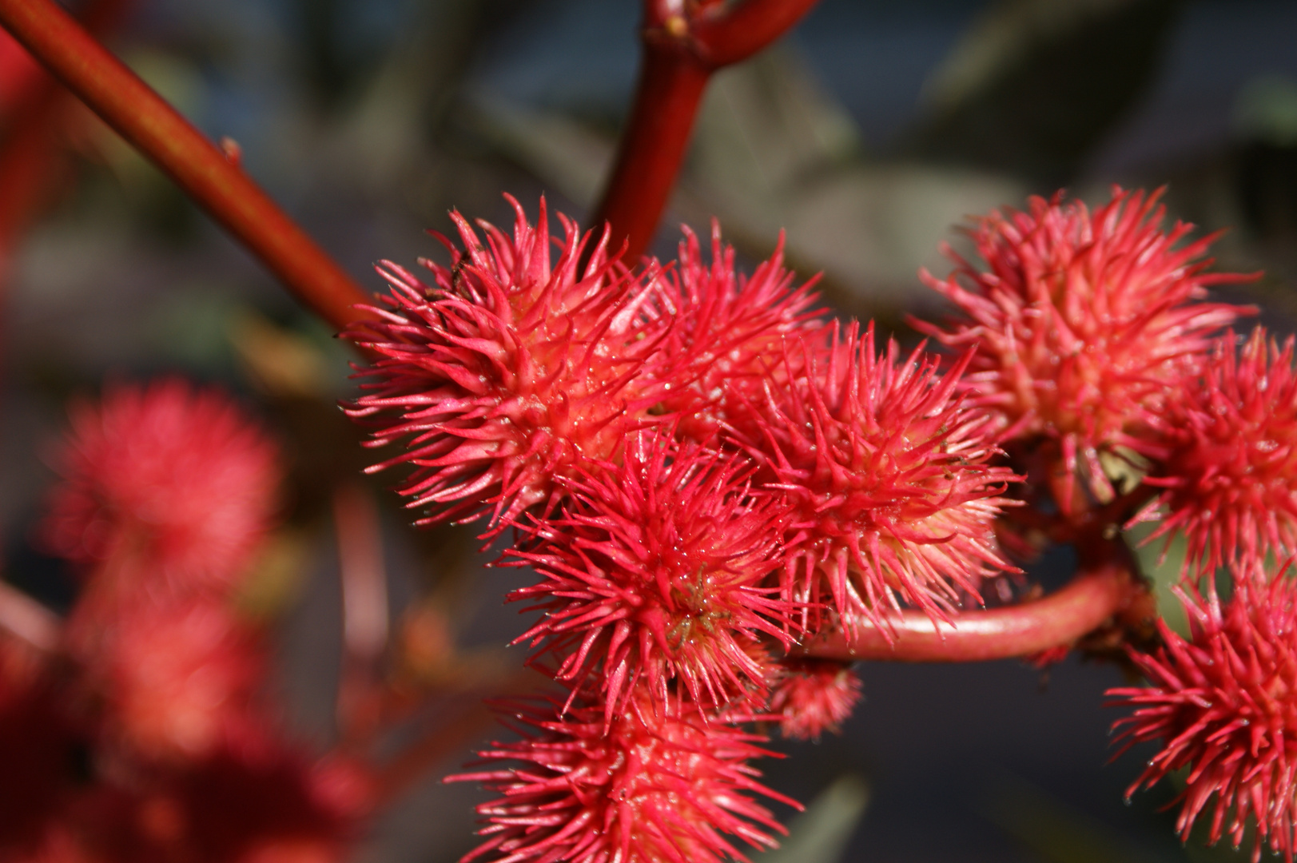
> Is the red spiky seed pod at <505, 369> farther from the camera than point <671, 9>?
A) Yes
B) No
B) No
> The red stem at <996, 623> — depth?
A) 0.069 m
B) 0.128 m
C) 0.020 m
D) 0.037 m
B) 0.128 m
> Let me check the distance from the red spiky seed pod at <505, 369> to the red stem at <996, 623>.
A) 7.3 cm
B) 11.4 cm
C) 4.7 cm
C) 4.7 cm
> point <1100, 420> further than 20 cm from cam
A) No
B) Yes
A) No
